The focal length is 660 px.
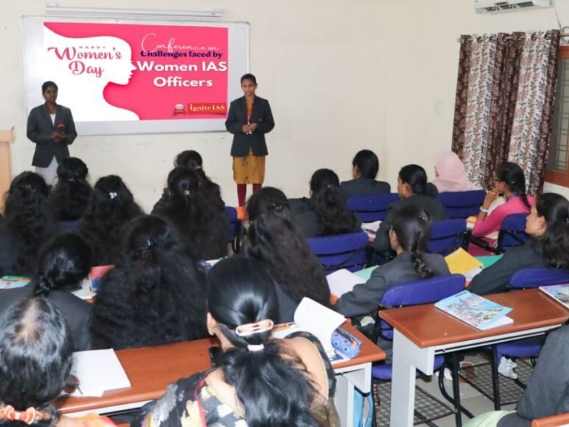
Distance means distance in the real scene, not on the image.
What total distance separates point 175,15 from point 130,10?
475 mm

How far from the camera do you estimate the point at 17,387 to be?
1.37m

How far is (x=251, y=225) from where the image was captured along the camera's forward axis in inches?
116

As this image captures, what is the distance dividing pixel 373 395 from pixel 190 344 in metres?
1.06

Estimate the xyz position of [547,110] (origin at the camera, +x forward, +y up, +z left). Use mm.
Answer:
(6063, 949, -2418)

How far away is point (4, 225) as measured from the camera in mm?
3418

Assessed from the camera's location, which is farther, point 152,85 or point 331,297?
point 152,85

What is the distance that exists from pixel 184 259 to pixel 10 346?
1.24m

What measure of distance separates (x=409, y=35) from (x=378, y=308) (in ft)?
19.7

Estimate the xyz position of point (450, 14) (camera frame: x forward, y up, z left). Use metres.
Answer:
(7.47, 2.25, -1.87)

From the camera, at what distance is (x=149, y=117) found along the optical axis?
24.1 ft

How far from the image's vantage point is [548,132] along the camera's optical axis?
609 cm

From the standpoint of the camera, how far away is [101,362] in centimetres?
229

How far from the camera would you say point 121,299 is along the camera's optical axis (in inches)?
96.8

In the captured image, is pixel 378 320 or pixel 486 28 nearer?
pixel 378 320

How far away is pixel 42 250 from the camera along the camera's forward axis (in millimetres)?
2486

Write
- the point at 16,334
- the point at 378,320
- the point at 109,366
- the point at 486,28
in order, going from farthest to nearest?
the point at 486,28 > the point at 378,320 > the point at 109,366 > the point at 16,334

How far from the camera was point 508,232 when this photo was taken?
446cm

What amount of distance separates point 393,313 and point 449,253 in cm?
182

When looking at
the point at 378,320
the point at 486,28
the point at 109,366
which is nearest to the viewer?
the point at 109,366

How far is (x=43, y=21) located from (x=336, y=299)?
5.10m

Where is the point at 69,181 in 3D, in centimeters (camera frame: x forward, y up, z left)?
(430, 20, 139)

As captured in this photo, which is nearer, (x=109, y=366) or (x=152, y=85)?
(x=109, y=366)
